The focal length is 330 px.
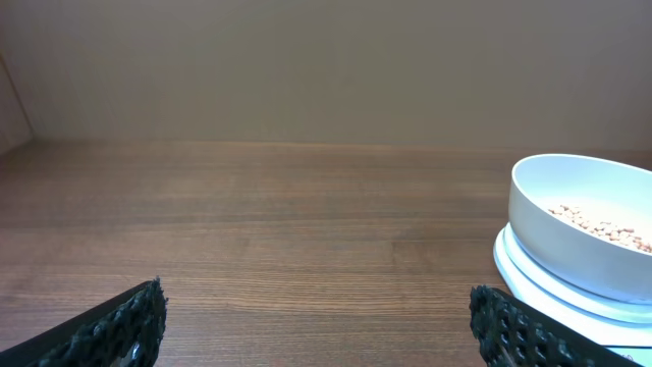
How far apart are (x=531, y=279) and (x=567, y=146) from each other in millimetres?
470

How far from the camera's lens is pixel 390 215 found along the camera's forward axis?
16.68 inches

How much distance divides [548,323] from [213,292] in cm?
29.2

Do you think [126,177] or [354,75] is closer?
[126,177]

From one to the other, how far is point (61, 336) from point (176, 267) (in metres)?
0.297

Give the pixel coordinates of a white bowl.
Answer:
(581,218)

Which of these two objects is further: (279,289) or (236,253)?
(236,253)

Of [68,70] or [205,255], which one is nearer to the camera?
[205,255]

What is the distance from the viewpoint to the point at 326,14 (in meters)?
0.512

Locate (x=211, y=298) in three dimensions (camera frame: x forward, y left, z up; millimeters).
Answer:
(303, 106, -104)

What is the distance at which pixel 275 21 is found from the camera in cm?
51.6

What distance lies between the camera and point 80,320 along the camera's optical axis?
0.068 meters

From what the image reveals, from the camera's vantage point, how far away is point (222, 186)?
474 millimetres

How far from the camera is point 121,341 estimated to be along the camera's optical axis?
0.250ft

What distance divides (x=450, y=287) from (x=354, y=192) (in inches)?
7.61

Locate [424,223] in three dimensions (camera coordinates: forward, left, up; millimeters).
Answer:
(411, -121, -49)

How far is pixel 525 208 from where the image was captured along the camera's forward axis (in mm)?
278

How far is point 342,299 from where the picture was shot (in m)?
0.306
